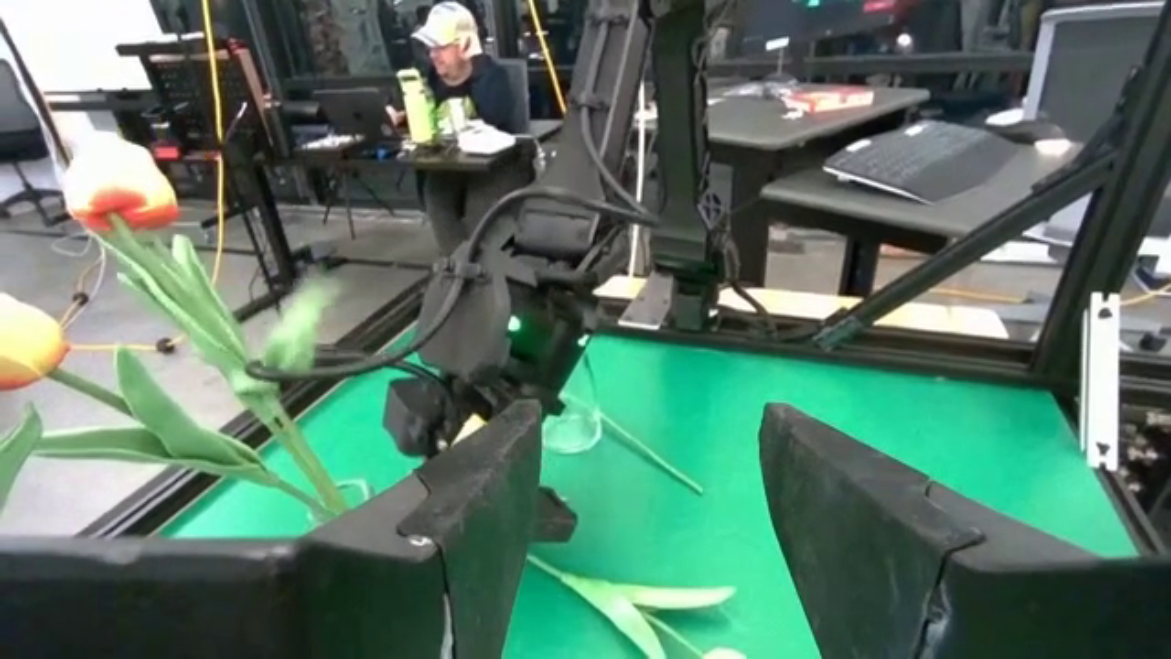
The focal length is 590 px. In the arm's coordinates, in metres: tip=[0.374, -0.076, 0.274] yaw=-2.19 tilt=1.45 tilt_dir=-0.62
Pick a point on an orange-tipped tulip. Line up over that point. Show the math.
Orange-tipped tulip: pixel (116, 182)
Going straight down, the gripper lands: below the image
Offset right in the image ≈ -0.226 m
Offset up in the image ≈ 0.181 m
Image right, in the arm's axes = (cos(yaw), sin(yaw)) = (cos(-2.19), sin(-2.19)) = (-0.580, -0.814)
Image up, in the arm's axes = (-sin(yaw), cos(yaw)) = (0.814, -0.580)
Move = offset right * image right + offset up * image up = -0.226 * (-0.580, -0.814) + 0.181 * (0.814, -0.580) = (0.278, 0.079) m
Target = tip + move = (0.374, -0.076) + (0.278, 0.079) = (0.652, 0.003) m
Distance to move = sqrt(0.278^2 + 0.079^2) = 0.289 m
Lined up to begin with (within 0.02 m)? 0.289 >= 0.02, so no
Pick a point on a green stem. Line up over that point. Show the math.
Green stem: pixel (661, 625)
Going straight down, the gripper lands: below the image
Offset right in the image ≈ 0.028 m
Offset up in the image ≈ 0.167 m
Image right, in the arm's axes = (cos(yaw), sin(yaw)) = (cos(-2.19), sin(-2.19)) = (-0.580, -0.814)
Image up, in the arm's axes = (-sin(yaw), cos(yaw)) = (0.814, -0.580)
Move = offset right * image right + offset up * image up = 0.028 * (-0.580, -0.814) + 0.167 * (0.814, -0.580) = (0.120, -0.120) m
Target = tip + move = (0.374, -0.076) + (0.120, -0.120) = (0.494, -0.196) m
Distance to move = sqrt(0.120^2 + (-0.120)^2) = 0.170 m
Lined up to begin with (within 0.02 m)? 0.170 >= 0.02, so no
